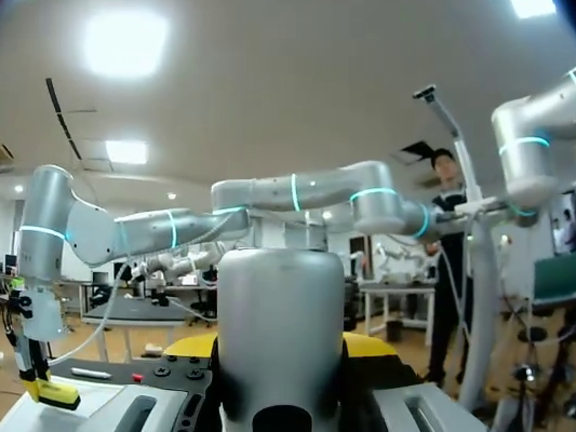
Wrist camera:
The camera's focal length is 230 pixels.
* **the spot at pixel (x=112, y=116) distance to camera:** 5.9 feet
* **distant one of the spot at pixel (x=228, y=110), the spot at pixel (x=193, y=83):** the spot at pixel (x=228, y=110)
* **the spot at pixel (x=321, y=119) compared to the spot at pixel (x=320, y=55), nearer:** the spot at pixel (x=320, y=55)
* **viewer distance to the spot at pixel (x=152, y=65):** 4.3 feet
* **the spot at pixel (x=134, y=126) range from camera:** 6.9 feet
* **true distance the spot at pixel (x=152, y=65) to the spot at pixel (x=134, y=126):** 3.5 feet
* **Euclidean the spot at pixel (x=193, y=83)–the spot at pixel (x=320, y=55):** 3.7 feet
